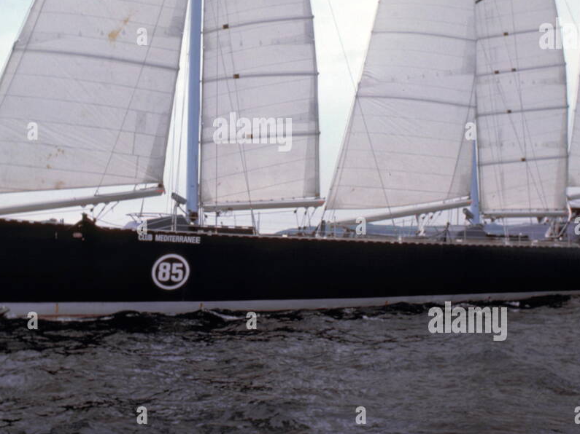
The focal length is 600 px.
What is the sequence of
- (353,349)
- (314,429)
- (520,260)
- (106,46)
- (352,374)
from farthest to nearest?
(520,260) → (106,46) → (353,349) → (352,374) → (314,429)

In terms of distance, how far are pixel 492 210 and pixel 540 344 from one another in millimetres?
14304

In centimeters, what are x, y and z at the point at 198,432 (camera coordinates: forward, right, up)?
(916, -136, -318)

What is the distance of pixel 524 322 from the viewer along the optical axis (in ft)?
66.1

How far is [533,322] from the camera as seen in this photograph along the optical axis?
20150 millimetres

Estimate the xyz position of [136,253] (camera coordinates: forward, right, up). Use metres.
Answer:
(17.64, -4.54, -1.08)

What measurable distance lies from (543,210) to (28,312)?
23.5 m

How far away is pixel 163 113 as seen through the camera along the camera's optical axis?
19798 millimetres

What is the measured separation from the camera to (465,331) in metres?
18.7

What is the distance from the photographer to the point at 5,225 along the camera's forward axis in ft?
53.0

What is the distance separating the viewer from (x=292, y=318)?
19288 millimetres

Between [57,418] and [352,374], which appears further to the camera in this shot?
[352,374]

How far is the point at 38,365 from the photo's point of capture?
1269cm

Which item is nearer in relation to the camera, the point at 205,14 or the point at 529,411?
the point at 529,411

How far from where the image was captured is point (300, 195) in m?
22.1

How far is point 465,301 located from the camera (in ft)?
78.2

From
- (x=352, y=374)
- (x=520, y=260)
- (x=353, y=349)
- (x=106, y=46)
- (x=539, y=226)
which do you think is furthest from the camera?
(x=539, y=226)

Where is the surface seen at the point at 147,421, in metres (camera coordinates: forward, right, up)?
(9.45, -2.21, -3.14)

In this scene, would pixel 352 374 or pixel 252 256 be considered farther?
pixel 252 256

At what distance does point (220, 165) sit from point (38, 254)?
736cm

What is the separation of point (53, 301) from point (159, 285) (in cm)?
302

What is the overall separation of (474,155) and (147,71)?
16.7 m

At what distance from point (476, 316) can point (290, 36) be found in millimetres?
11927
